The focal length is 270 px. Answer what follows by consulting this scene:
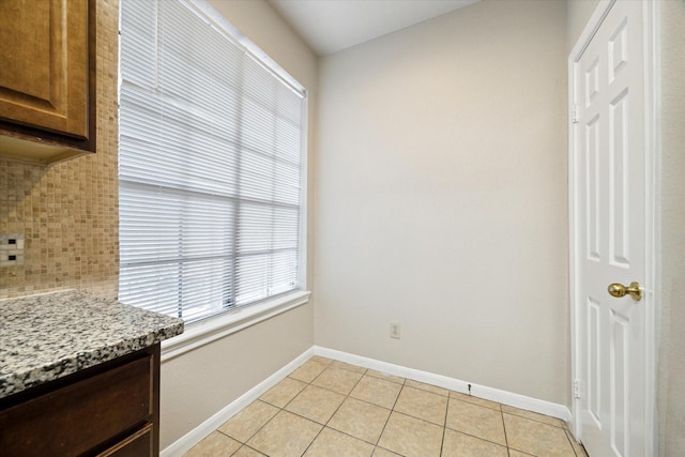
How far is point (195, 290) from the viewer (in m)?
1.55

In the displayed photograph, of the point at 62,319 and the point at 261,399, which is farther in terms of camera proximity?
the point at 261,399

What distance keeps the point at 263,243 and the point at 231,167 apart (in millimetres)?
606

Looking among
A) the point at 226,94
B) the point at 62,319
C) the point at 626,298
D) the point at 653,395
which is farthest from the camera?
the point at 226,94

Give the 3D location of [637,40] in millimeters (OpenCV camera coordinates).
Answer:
(1094, -699, 996)

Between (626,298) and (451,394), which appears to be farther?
(451,394)

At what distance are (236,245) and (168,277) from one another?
1.54 feet

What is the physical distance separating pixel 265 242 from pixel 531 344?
6.47 feet

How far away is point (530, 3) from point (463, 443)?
2741mm

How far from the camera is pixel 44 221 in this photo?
94 centimetres

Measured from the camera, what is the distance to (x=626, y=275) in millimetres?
1053

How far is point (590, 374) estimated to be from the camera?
4.51 feet

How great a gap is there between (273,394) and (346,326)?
77 centimetres

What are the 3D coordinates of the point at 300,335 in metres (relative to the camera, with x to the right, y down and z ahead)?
(-0.37, 0.93, 2.33)

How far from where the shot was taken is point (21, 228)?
35.1 inches

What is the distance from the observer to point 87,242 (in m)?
1.06

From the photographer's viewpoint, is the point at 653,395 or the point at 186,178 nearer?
the point at 653,395

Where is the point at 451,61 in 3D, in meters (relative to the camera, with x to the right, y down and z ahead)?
(0.81, -1.24, 2.00)

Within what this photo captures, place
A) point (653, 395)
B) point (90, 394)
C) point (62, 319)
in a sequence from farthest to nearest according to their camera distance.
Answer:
point (653, 395) → point (62, 319) → point (90, 394)

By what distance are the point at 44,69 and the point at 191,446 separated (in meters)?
1.74

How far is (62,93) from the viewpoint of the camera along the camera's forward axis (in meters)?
0.76

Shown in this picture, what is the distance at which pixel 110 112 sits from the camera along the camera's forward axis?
1131mm

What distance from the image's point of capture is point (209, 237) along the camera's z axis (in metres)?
1.62
